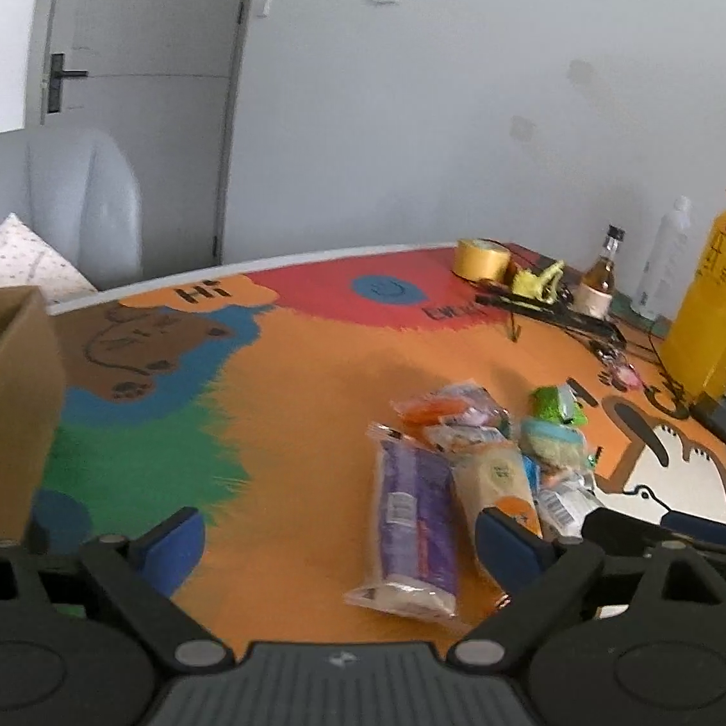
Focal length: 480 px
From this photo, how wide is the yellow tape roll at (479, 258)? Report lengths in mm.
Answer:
75 mm.
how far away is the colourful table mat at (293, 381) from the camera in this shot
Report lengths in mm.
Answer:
376 mm.
